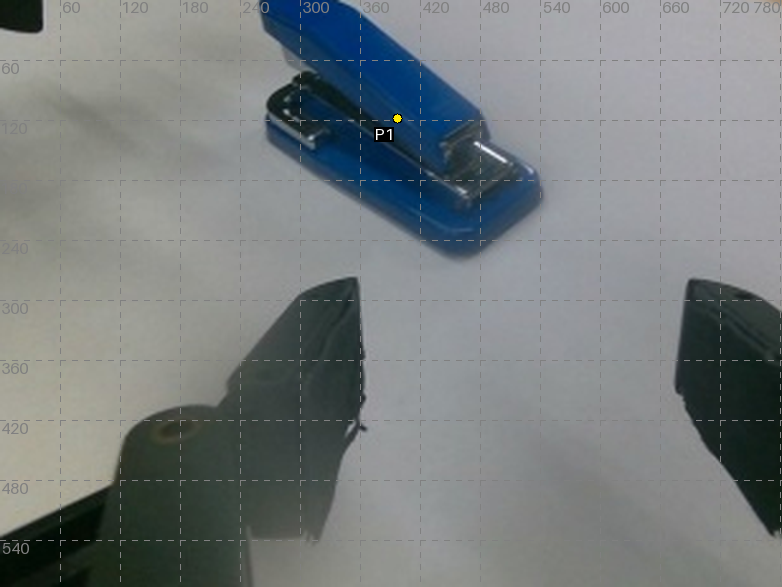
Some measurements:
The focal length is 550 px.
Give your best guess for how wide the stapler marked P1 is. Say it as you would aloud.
Six centimetres
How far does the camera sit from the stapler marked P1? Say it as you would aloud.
Nineteen centimetres
